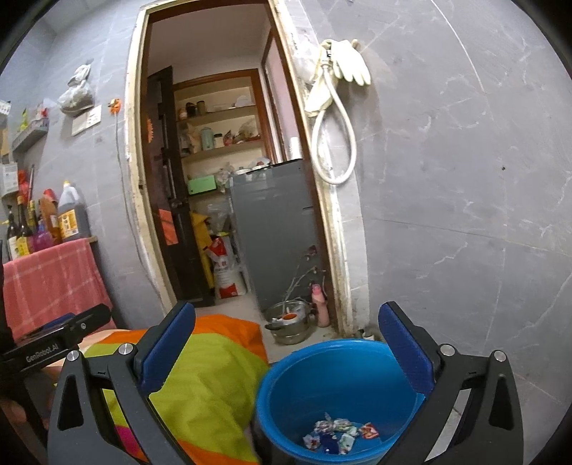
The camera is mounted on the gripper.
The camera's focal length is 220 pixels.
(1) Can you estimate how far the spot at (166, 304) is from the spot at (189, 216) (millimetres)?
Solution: 902 millimetres.
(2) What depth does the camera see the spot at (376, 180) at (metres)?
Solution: 0.695 metres.
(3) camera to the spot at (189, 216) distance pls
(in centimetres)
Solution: 151.2 centimetres.
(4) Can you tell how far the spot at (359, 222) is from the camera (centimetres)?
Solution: 85.7 centimetres.
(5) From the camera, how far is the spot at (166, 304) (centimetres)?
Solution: 74.8 centimetres.
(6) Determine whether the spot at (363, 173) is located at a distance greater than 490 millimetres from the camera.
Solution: Yes.
